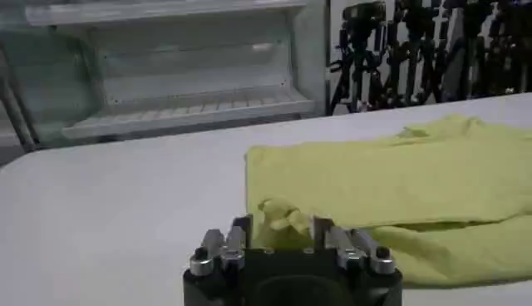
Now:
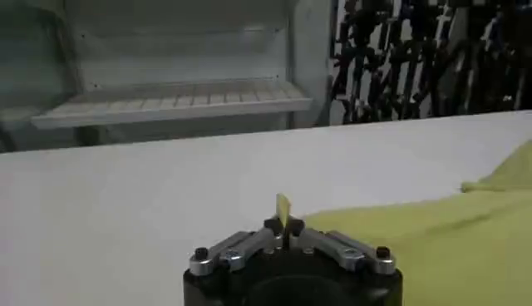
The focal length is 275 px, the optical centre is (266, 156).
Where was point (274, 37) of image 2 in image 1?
[277, 48]
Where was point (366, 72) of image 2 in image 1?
[364, 73]
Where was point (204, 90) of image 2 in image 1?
[213, 99]
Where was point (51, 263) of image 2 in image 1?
[86, 216]
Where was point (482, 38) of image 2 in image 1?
[479, 35]
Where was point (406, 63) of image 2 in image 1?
[405, 63]
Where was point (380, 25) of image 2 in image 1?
[375, 29]
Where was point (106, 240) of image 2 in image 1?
[128, 202]
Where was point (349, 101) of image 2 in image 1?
[351, 102]
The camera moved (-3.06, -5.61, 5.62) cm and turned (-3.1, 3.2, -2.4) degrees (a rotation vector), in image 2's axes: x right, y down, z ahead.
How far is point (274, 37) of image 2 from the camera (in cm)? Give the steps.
Same point in image 1: (277, 48)
Lens distortion: small
Without the rotation = (277, 48) rotated by (3.1, -3.2, 2.4) degrees = (267, 31)
Shift in x = 267 - 274 = -7 px, too small to triangulate
Estimated depth ≈ 123.0 cm
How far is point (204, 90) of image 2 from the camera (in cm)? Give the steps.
Same point in image 1: (213, 99)
Lens distortion: small
Without the rotation = (213, 99) rotated by (3.1, -3.2, 2.4) degrees = (199, 80)
Shift in y = 80 - 90 = -10 px
Pixels from centre = 80 - 156 = -76 px
Depth = (focal length × move down - pixels from centre × move ahead) / shift = (275 × (-5.61) - (-76) × 5.62) / (-10) = (-1542.75 - (-427.12)) / (-10) = -1115.63 / (-10) = 111.6 cm
